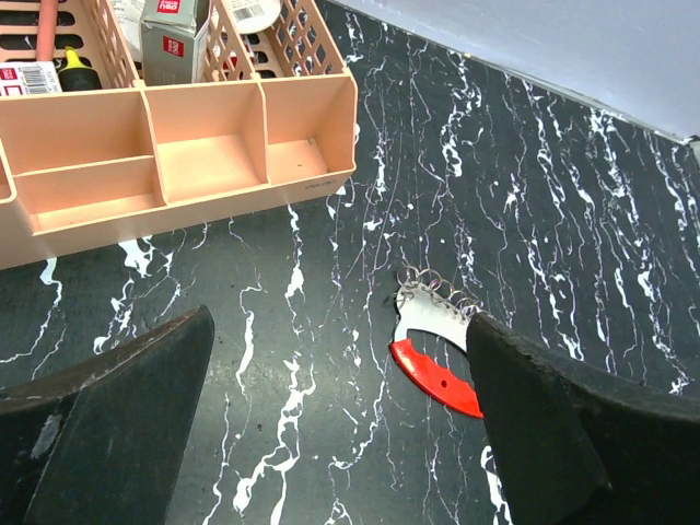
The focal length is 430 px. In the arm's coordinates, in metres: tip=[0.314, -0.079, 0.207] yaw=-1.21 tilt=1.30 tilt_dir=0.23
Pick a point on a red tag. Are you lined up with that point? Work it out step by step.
Red tag: pixel (171, 46)
Spot straight below the gripper: (229, 385)
Offset right in the picture ≈ -0.079 m
Offset up in the picture ≈ 0.191 m
Picture right, in the arm's axes = (cos(yaw), sin(yaw)) = (cos(-1.21), sin(-1.21)) = (0.353, -0.936)
Picture up, in the arm's axes = (-sin(yaw), cos(yaw)) = (0.936, 0.353)
Move = offset right · picture right + offset up · picture up = -0.079 · (0.353, -0.936) + 0.191 · (0.936, 0.353) = (0.151, 0.141) m
New position = tip + move = (0.314, -0.079) + (0.151, 0.141) = (0.465, 0.062) m
Length of the move = √(0.151² + 0.141²) = 0.207 m
Lined up (within 0.02 m)? 0.207 ≥ 0.02, so no
